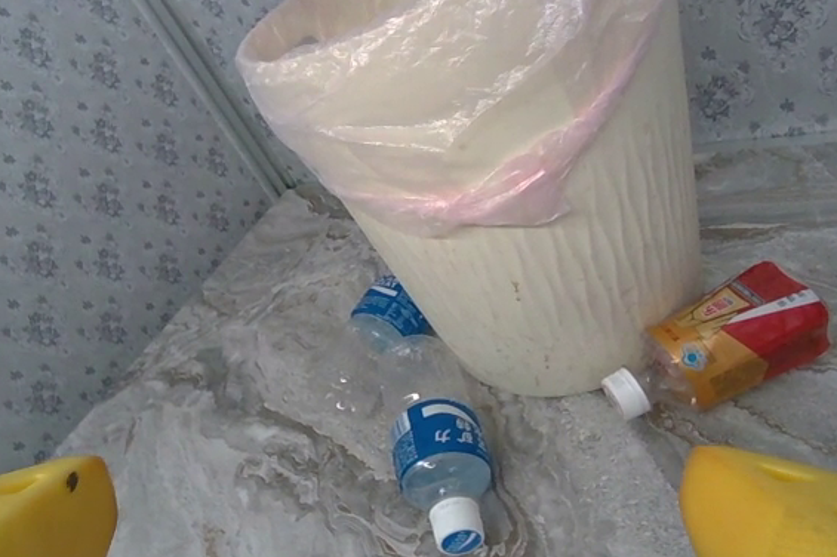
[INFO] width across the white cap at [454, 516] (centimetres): 2.9
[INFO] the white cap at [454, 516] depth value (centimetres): 34.4
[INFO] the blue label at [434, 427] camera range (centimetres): 37.8
